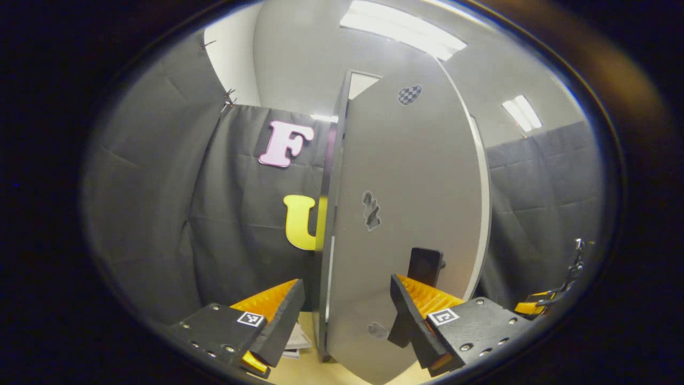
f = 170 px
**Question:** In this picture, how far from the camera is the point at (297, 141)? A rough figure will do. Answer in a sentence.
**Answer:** The range from the camera to the point at (297, 141) is 99 cm.

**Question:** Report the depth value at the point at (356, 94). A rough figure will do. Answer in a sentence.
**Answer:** The point at (356, 94) appears at a camera distance of 41 cm.

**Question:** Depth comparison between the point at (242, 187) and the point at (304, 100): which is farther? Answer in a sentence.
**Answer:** Out of the point at (242, 187) and the point at (304, 100), the one further from the camera is the point at (304, 100).

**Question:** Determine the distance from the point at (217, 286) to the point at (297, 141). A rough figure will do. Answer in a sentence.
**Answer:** A straight line from the point at (217, 286) to the point at (297, 141) would be 109 cm long.

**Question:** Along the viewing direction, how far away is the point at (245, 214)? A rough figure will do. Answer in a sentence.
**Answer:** In this image, the depth of the point at (245, 214) is roughly 78 cm.

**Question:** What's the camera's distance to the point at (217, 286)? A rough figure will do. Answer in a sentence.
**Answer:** Relative to the camera, the point at (217, 286) sits at a depth of 59 cm.

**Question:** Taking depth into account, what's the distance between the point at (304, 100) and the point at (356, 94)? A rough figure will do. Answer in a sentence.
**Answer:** The distance of the point at (304, 100) from the point at (356, 94) is about 226 cm.

